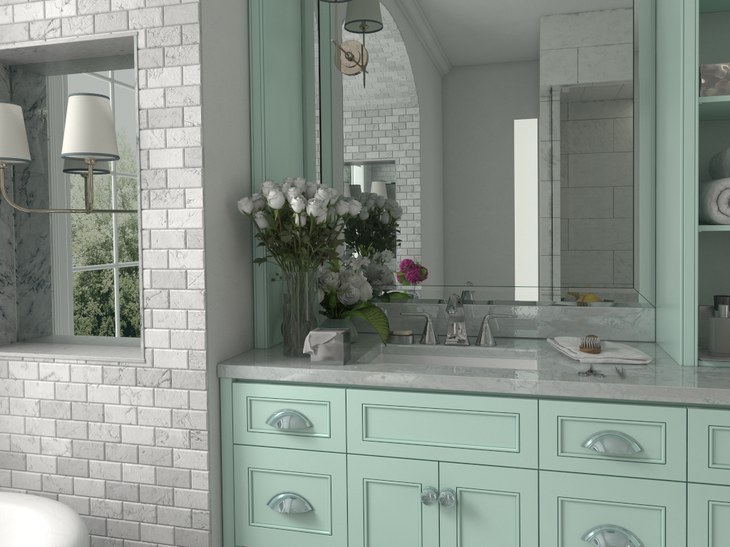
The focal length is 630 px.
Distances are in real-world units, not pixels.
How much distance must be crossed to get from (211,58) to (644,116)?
1625mm

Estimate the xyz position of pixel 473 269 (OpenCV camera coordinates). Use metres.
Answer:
(0.45, 0.09, 2.63)

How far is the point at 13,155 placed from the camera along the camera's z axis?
7.12 ft

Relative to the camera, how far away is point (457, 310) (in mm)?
2298

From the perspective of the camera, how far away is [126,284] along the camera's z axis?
236 cm

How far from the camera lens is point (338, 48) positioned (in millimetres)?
2737

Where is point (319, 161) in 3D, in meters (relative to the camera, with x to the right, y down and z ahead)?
(-0.20, -0.38, 2.78)

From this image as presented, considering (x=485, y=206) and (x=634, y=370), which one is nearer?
(x=634, y=370)

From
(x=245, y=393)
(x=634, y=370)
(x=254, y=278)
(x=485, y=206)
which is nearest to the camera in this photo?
(x=634, y=370)

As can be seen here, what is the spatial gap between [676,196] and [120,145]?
1964 millimetres

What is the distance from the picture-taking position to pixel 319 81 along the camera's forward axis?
9.09 ft

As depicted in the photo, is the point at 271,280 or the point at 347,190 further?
the point at 347,190

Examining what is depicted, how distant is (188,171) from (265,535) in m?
1.25

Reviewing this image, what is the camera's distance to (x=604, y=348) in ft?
7.17

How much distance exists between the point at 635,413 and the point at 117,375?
1664mm

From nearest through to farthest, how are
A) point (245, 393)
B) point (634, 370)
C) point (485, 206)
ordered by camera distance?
point (634, 370), point (245, 393), point (485, 206)

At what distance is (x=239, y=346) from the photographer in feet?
7.59

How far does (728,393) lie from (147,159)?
1.90 meters

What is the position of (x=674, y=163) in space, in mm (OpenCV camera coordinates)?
(1035, -280, 2115)

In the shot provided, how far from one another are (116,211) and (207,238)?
19.6 inches

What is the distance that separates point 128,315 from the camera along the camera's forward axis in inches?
93.0

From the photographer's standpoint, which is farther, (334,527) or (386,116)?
(386,116)

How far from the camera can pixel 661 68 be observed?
231 centimetres
